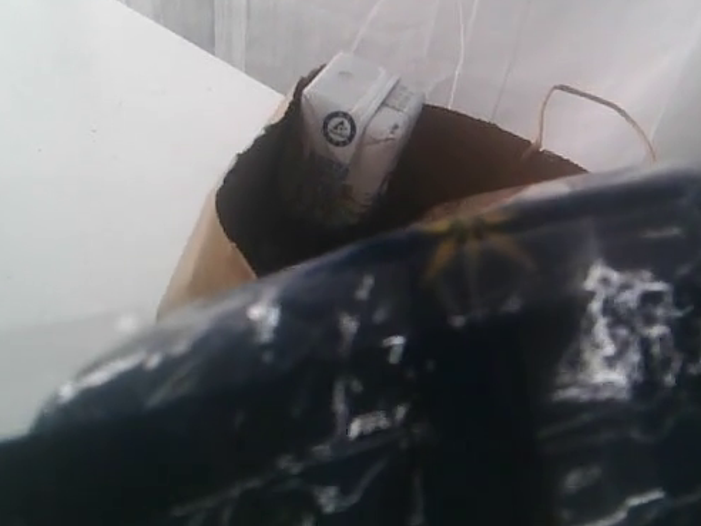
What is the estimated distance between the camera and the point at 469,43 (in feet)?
2.382

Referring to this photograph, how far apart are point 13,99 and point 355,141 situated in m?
0.558

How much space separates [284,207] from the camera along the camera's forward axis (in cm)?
30.8

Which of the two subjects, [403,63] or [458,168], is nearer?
[458,168]

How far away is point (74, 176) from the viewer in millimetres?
639

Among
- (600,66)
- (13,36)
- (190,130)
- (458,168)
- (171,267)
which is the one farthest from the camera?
(13,36)

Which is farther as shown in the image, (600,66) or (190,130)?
(190,130)

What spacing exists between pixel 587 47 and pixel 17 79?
0.575 metres

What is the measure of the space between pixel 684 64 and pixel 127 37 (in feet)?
2.026

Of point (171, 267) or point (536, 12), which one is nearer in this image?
point (171, 267)

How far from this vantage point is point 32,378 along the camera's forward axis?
1.582ft

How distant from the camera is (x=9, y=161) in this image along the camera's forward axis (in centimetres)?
63.8

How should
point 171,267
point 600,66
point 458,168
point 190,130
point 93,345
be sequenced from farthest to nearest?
1. point 190,130
2. point 600,66
3. point 171,267
4. point 93,345
5. point 458,168

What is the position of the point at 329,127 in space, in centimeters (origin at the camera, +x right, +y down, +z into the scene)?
(-0.8, -5.5, 28.3)

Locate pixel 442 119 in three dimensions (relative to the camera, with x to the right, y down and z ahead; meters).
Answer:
(0.044, -0.069, 0.330)

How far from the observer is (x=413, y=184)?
13.11 inches

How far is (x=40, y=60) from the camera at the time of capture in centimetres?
77.2

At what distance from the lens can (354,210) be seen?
31.3 cm

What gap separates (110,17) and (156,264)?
0.451 m

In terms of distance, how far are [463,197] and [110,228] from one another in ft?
1.171

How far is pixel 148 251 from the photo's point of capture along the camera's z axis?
1.916 ft

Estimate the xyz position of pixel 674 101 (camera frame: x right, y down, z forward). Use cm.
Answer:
(28.5, -14.2, 60.7)

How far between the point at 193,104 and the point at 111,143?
11.1 cm
